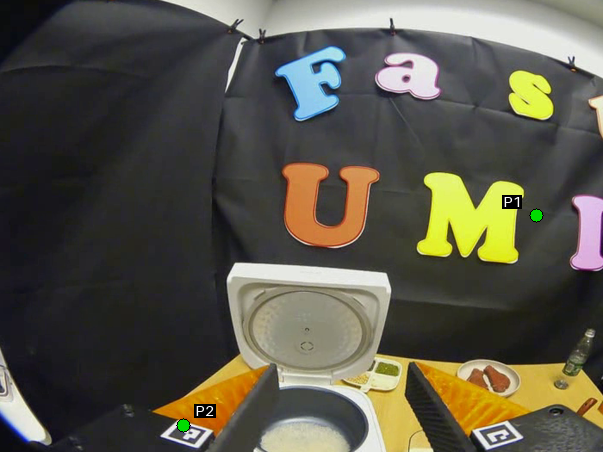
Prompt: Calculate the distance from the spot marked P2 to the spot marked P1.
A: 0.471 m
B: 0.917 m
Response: B

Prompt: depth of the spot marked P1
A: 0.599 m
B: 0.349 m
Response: A

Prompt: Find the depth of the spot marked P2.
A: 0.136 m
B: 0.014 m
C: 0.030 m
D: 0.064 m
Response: D

